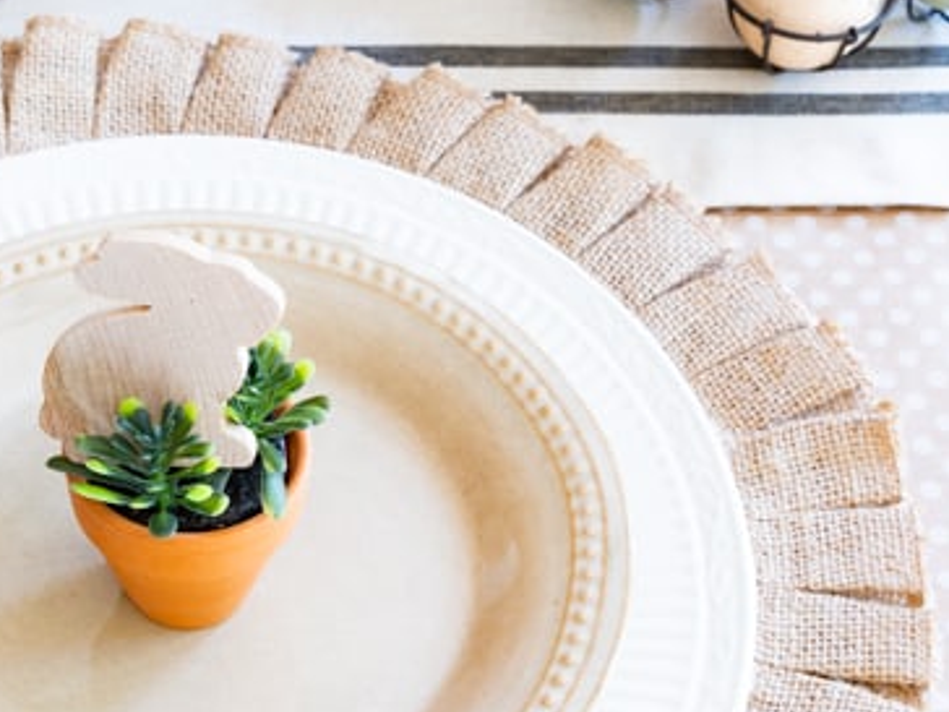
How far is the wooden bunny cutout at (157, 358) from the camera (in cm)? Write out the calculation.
Edge pixels: (61, 334), (274, 332)
Physical size ≈ 6.5 cm
Size in pixels = √((274 - 61)² + (334 - 332)²) = 213 px
Focal length ≈ 2390 px
Depth = focal length · physical size / size in pixels = 2390 · 6.5 / 213 = 72.9 cm
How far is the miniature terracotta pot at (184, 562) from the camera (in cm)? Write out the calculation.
Edge pixels: (76, 520), (309, 460)
Physical size ≈ 7.7 cm
Size in pixels = √((309 - 76)² + (520 - 460)²) = 241 px
Depth = focal length · physical size / size in pixels = 2390 · 7.7 / 241 = 76.4 cm
